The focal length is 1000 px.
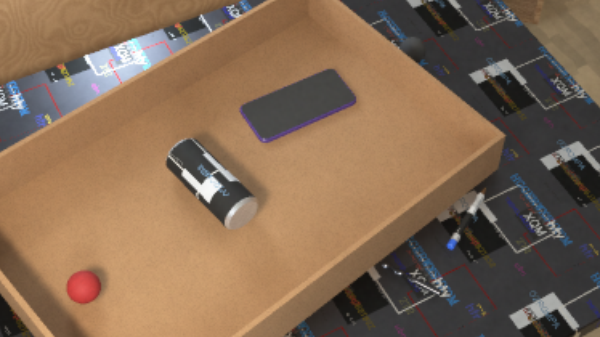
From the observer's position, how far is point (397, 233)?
49.94 inches

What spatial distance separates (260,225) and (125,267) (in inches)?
6.88

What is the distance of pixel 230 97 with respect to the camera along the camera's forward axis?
1451mm

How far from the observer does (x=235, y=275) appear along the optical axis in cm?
127.6

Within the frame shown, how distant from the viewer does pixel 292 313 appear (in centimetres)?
120.4

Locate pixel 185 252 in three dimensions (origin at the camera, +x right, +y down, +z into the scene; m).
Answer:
(-0.143, 0.106, 1.297)

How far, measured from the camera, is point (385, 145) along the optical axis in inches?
54.94

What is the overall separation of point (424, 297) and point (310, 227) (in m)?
0.177

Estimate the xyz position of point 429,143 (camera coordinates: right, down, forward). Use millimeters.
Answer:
(180, -35, 1396)

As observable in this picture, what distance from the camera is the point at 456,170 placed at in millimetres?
1278

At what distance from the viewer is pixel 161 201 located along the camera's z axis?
1345mm

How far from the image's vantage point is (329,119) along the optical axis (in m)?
1.424

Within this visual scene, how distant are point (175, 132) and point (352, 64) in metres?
0.278
